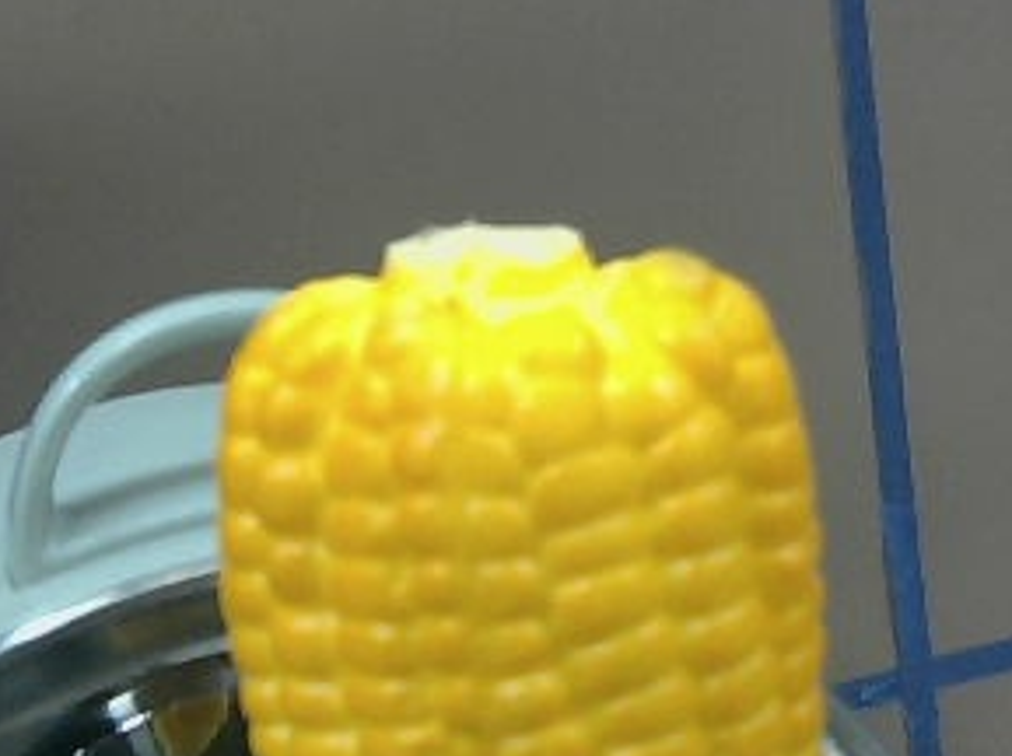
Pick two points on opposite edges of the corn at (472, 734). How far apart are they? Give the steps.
Real size ~ 4.5 cm
Endpoints: (250, 734), (824, 734)
Apparent size = 824 - 250 = 574 px
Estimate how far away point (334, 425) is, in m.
0.115
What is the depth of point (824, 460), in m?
0.417
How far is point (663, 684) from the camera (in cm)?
11.6
